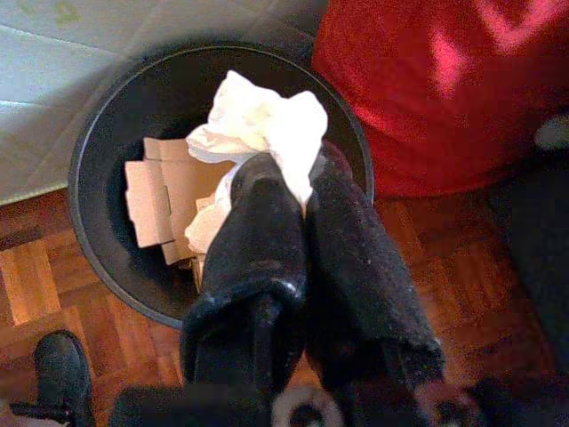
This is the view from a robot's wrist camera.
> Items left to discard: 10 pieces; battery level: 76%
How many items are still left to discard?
10 pieces
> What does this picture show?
A black gripper holds a crumpled white tissue over a round dark bin that has cardboard in it, on a wooden parquet floor.
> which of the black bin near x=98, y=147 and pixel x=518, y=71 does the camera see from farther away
the black bin near x=98, y=147
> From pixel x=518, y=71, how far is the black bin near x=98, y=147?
0.402 metres
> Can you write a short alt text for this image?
Gripper holding a crumpled white tissue above a dark bin.
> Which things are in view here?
A black gripper, a crumpled white tissue, a dark bin, brown cardboard, a red item, a dark shoe and a parquet floor.
